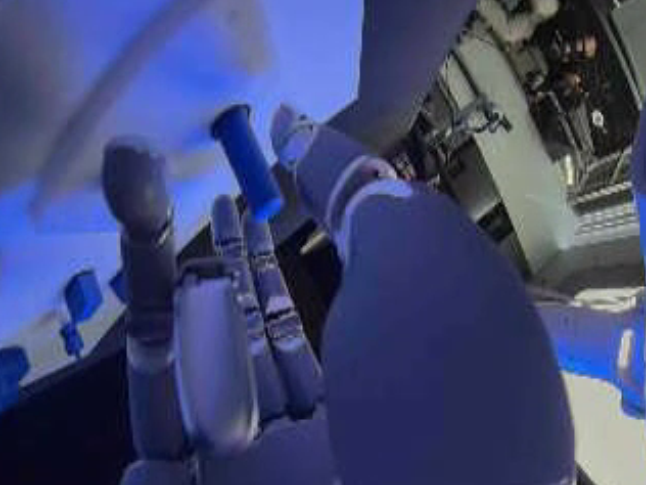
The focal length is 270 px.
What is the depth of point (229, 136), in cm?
11.0
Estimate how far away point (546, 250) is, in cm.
257.7
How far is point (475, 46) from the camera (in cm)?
223.4
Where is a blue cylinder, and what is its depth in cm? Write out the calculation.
Location: (232, 127)
Edge pixels: (226, 111), (268, 219)
Apparent size = √((268 - 226)² + (219 - 111)²) = 116 px
Actual size ≈ 4.4 cm
Depth = focal length · actual size / apparent size = 270 · 4.4 / 116 = 10.2 cm
